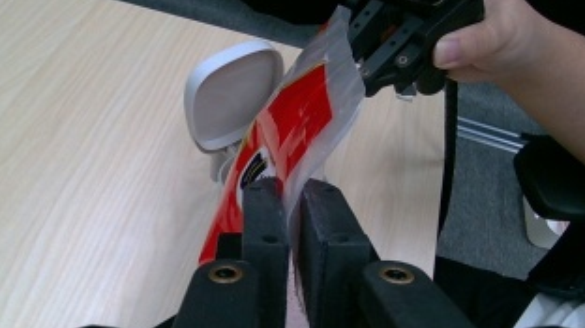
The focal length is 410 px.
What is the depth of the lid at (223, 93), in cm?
27.4
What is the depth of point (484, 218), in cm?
113.0
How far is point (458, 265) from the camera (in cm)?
48.6
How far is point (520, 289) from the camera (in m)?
0.460
